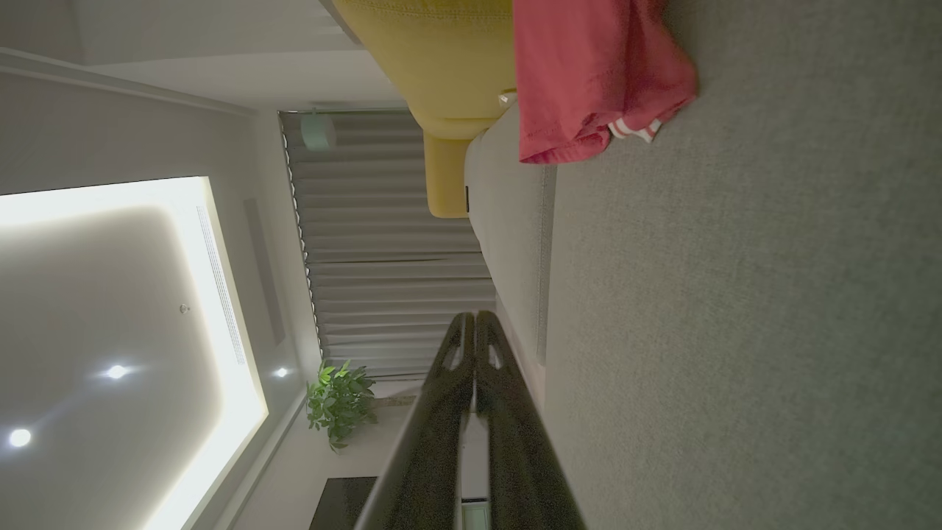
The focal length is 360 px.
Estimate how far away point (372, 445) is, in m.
3.415
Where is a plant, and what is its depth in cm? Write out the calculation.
Position in the image: (338, 392)
Edge pixels: (308, 408), (371, 404)
Apparent span = √((371 - 308)² + (408 - 404)²) = 63 px
Actual span ≈ 59.8 cm
Depth = focal length × actual span / apparent span = 360 × 59.8 / 63 = 341.7 cm
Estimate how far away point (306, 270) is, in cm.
393.0
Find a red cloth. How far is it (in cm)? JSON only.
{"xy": [606, 71], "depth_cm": 16.4}
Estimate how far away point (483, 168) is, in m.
1.309
